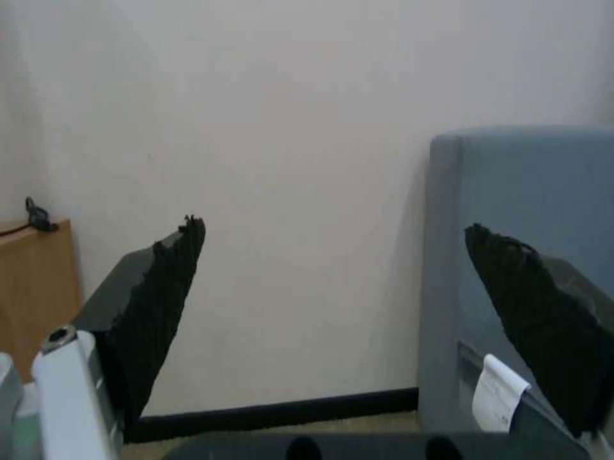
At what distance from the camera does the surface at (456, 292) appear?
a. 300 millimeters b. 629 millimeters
b
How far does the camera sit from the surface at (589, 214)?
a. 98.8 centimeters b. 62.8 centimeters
b
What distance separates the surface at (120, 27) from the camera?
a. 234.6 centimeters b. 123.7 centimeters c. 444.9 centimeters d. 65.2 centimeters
d
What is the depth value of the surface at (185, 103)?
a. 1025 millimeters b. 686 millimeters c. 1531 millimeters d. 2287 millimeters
b
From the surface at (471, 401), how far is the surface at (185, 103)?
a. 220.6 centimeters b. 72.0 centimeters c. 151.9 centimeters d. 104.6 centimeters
b
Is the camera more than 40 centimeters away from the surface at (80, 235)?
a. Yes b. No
a
